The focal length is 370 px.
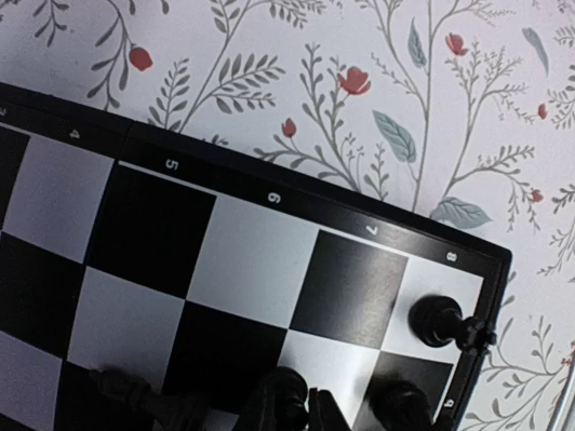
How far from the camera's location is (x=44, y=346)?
9.3 cm

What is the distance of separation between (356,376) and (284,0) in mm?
139

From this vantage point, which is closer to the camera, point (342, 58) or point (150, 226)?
point (150, 226)

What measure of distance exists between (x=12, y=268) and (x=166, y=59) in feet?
0.29

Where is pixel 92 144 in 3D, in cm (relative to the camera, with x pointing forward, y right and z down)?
(9.9, -5.9, -2.1)

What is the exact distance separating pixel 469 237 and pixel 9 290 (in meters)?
0.15

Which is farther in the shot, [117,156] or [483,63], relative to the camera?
[483,63]

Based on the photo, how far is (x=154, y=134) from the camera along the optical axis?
0.10 meters

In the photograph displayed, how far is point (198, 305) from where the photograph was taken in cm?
10.2

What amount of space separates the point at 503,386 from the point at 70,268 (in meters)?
0.18

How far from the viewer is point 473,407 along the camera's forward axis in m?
0.14

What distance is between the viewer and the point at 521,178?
0.14 m

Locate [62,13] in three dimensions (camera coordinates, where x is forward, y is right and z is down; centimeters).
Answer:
(11.3, -9.0, -8.1)

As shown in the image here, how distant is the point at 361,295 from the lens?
0.11 m

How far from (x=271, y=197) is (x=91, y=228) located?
0.06 m

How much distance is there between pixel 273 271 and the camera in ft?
0.35

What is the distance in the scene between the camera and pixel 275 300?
10.6 cm

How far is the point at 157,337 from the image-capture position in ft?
0.33

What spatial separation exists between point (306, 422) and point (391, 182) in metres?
0.09

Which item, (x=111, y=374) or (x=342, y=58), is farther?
(x=342, y=58)

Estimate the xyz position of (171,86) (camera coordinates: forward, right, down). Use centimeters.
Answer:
(12.0, -4.1, -4.5)
